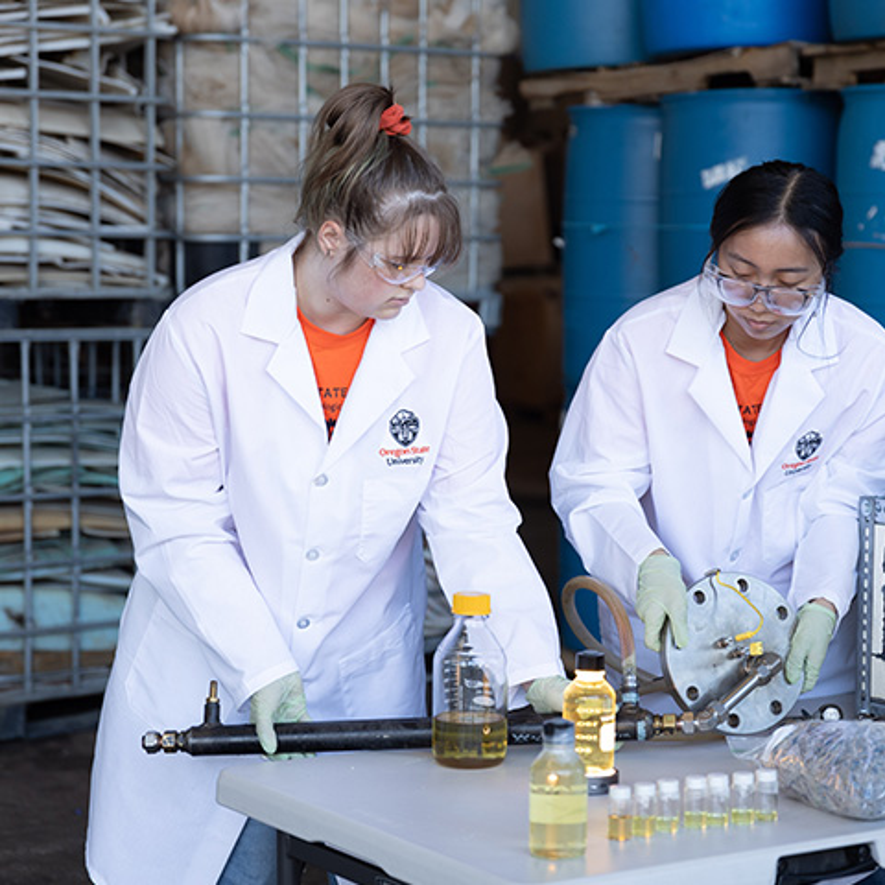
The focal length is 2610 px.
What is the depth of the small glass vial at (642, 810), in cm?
310.6
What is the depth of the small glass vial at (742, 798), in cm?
317.8
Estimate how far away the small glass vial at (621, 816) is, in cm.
309.7
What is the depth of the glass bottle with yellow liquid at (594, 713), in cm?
331.0
